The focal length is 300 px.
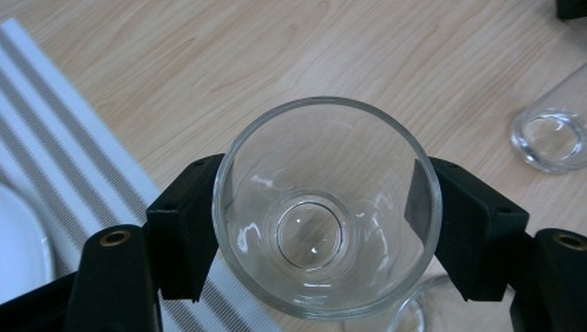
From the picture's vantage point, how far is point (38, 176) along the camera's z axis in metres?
0.242

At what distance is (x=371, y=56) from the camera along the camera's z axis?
0.266 metres

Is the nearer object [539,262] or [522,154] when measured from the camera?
[539,262]

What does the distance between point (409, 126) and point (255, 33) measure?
162 mm

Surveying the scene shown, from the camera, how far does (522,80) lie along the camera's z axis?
0.252 m

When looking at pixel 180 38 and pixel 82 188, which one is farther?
pixel 180 38

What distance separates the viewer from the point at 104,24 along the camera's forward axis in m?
0.291

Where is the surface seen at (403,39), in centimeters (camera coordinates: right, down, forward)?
(9.9, -11.5, 27.0)

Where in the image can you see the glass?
(326, 139)

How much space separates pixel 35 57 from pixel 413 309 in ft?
1.272

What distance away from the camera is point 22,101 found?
0.265 m

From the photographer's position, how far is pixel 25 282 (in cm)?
20.7

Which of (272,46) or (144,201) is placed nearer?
(144,201)

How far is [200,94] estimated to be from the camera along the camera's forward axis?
10.24 inches

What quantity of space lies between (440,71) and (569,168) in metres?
0.121

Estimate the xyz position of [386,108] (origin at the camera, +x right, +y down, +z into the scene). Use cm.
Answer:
(7.7, -4.8, 24.8)

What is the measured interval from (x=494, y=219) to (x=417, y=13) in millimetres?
270

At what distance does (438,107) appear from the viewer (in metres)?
0.247
